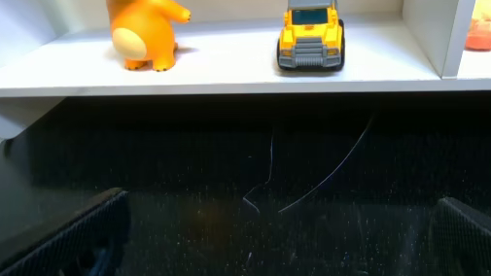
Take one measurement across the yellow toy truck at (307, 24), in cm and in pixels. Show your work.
Actual span ≈ 5.5 cm
Endpoints: (283, 24), (343, 25)
Apparent span = √((343 − 283)² + (25 − 24)²) = 60 px
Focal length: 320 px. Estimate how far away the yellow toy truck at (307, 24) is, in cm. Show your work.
Depth = focal length × actual span ÷ apparent span = 320 × 5.5 ÷ 60 = 29.3 cm
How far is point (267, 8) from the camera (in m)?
0.462
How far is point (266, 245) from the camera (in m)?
0.260
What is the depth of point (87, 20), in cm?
51.9
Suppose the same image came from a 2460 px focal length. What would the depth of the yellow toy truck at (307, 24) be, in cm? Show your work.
Depth = focal length × actual span ÷ apparent span = 2460 × 5.5 ÷ 60 = 225.5 cm
